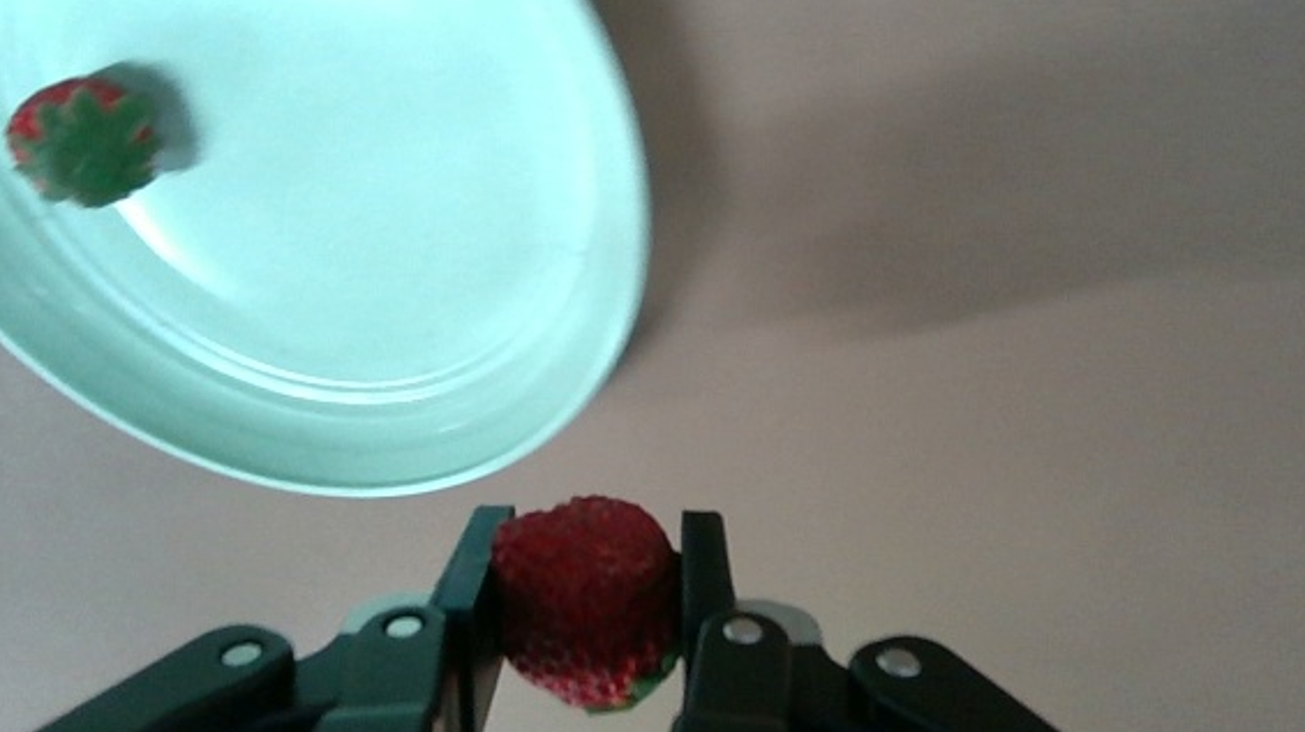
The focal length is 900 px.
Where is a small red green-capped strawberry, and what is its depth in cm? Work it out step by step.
Location: (81, 139)
Edges: (64, 80), (106, 204)
Size in the image = √((106 - 64)² + (204 - 80)²) = 131 px
True size ≈ 3.0 cm
Depth = focal length · true size / size in the image = 900 · 3.0 / 131 = 20.6 cm
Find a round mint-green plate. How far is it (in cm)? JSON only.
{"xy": [370, 289], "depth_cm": 24.4}
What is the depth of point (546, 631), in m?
0.14
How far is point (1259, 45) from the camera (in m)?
0.18
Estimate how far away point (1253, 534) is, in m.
0.25
